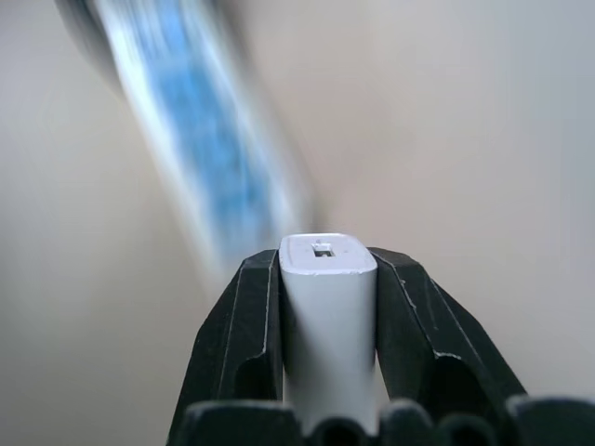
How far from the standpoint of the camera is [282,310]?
0.268 ft

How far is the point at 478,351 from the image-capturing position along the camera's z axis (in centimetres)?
6.2

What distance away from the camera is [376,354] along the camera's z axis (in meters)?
0.084

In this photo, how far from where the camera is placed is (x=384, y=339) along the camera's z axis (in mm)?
79

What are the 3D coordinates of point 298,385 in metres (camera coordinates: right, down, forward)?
(0.002, 0.037, 0.083)

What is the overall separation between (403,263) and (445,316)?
0.058 feet

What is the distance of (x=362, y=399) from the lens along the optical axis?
86mm

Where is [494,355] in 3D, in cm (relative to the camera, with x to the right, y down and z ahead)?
(3.5, 2.3, 6.2)

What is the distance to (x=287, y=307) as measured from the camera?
3.18 inches

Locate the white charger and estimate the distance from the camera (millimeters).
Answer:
(328, 317), 79 millimeters

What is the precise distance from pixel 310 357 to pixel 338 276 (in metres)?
0.019

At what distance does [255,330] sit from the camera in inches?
2.50

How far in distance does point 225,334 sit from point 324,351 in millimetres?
26

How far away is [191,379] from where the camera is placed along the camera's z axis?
59mm

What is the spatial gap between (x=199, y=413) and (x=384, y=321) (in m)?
0.044

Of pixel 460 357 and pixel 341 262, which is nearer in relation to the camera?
pixel 460 357
